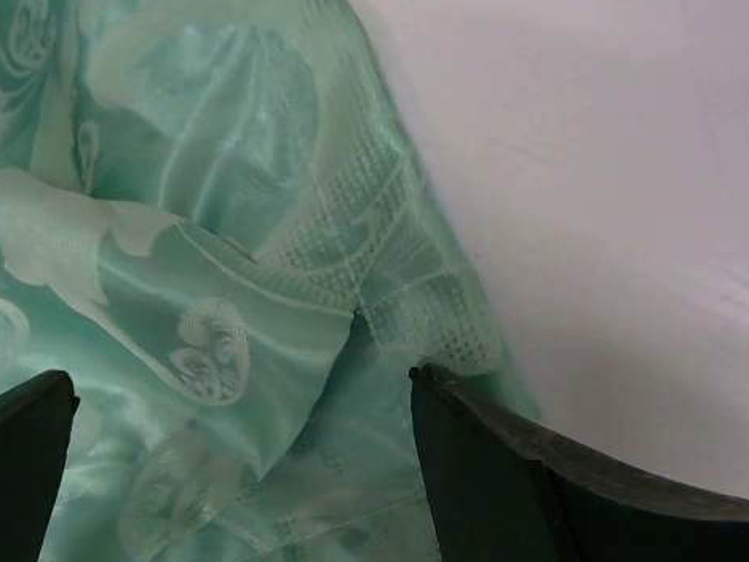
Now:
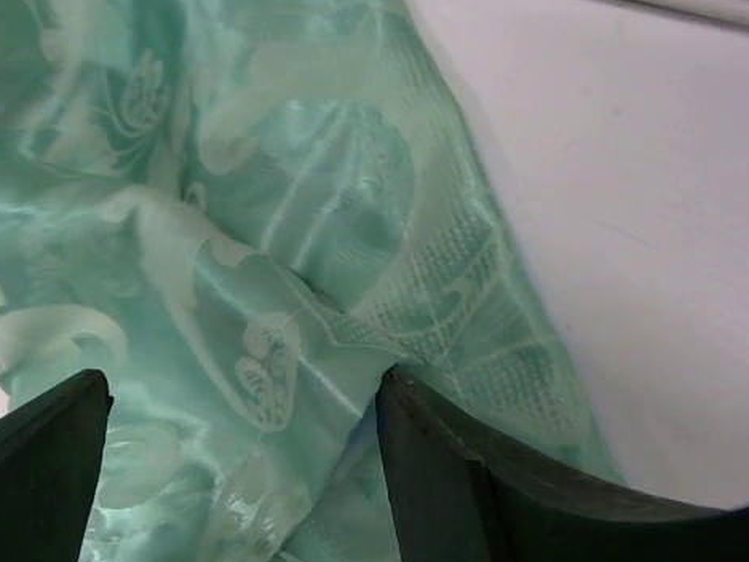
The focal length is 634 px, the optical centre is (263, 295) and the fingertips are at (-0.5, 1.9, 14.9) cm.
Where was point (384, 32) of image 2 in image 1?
out of view
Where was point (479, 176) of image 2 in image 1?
[385, 99]
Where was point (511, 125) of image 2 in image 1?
[417, 45]
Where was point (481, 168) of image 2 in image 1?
[387, 90]
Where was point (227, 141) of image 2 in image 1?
[119, 73]
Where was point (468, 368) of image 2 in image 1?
[379, 302]
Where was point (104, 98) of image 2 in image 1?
out of view
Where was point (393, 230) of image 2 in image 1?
[298, 162]
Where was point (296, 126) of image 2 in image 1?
[192, 54]
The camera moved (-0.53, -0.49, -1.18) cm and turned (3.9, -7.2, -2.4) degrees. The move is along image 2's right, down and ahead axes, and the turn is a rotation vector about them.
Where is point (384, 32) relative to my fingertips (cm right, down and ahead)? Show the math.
In image 1: out of view, so can't triangulate
Estimated depth ≈ 19.9 cm
Right of the camera = (x - centre x) * depth / focal length = (384 - 263) * 19.9 / 634 = 3.8 cm
Down from the camera = (y - centre y) * depth / focal length = (32 - 295) * 19.9 / 634 = -8.3 cm
From the fingertips = (right, down, depth) - fingertips = (3.8, -8.3, 19.9) - (-0.5, 1.9, 14.9) = (4.3, -10.2, 5.0) cm
Between the fingers? no
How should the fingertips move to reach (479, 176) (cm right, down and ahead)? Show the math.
In image 1: (385, 99)
Lens distortion: small
Corrected for the turn = (385, 99) rotated by (-3.9, 7.2, 2.4) degrees = (474, 147)
Parallax in y = 147 - 176 = -29 px
Pixels from centre = 147 - 295 = -148 px
Depth = (focal length * move down - pixels from centre * move ahead) / parallax = (634 * (-0.49) - (-148) * (-1.18)) / (-29) = (-310.66 - 174.64) / (-29) = -485.3 / (-29) = 16.7 cm
Right of the camera = (x - centre x) * depth / focal length = (479 - 263) * 16.7 / 634 = 5.7 cm
Down from the camera = (y - centre y) * depth / focal length = (176 - 295) * 16.7 / 634 = -3.1 cm
From the fingertips = (right, down, depth) - fingertips = (5.7, -3.1, 16.7) - (-0.5, 1.9, 14.9) = (6.2, -5.0, 1.8) cm
Between the fingers? no
